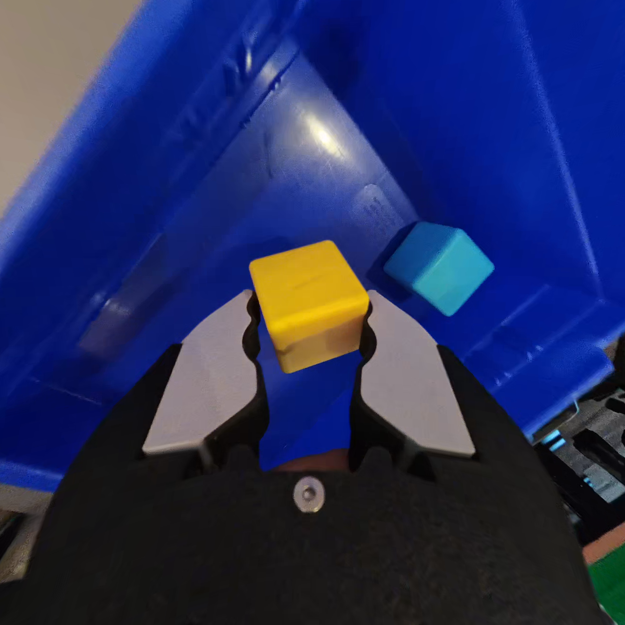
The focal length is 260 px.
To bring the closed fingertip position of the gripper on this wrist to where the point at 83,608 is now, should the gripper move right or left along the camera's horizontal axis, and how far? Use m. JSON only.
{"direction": "left", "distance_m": 0.032}

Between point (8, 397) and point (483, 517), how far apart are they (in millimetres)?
196

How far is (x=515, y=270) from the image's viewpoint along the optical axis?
0.181 m

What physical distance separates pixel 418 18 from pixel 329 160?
0.067m

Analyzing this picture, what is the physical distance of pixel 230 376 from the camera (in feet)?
0.257

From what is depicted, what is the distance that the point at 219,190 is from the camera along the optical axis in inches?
5.71

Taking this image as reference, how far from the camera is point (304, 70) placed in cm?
13.2

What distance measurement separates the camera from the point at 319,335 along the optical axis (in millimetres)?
109

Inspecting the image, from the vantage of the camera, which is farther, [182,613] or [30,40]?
[30,40]

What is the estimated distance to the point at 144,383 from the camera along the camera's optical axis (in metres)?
0.075

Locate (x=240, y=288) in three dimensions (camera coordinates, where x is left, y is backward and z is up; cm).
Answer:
(4.7, -17.1, 1.5)

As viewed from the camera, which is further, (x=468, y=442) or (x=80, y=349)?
(x=80, y=349)

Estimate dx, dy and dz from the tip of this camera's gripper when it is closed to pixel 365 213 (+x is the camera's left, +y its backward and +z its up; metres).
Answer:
(-0.035, -0.027, 0.055)

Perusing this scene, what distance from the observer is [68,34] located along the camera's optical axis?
0.110 metres

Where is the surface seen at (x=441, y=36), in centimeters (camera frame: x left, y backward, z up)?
(-4.7, -9.6, 10.1)

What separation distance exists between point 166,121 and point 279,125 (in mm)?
94

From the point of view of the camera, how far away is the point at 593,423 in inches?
76.04

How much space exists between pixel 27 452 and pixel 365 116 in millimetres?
259

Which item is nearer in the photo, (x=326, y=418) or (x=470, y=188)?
(x=470, y=188)

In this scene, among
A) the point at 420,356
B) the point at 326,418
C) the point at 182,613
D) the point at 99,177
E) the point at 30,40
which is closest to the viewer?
the point at 182,613

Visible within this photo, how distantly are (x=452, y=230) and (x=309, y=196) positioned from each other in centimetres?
8.5

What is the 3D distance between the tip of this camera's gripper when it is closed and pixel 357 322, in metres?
0.039

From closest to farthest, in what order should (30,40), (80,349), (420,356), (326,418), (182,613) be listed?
(182,613), (420,356), (30,40), (80,349), (326,418)

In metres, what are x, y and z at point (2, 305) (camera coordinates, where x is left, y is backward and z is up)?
(0.072, -0.061, 0.002)

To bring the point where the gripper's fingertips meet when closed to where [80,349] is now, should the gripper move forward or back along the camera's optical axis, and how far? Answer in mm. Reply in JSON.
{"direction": "forward", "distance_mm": 19}

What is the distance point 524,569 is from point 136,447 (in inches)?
3.01

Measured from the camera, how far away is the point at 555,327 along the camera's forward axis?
6.06 inches
